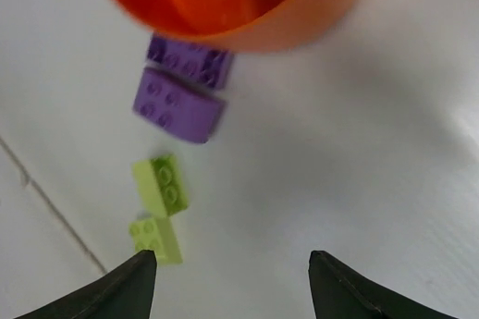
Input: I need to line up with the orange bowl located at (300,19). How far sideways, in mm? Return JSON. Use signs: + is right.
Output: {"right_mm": 32}
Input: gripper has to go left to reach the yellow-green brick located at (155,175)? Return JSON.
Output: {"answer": true}
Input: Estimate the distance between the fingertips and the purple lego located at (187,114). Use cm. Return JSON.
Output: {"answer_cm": 12.9}
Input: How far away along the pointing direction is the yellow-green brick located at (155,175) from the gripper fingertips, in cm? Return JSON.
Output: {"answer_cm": 12.1}
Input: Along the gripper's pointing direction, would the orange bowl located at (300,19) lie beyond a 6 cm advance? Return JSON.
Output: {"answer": true}
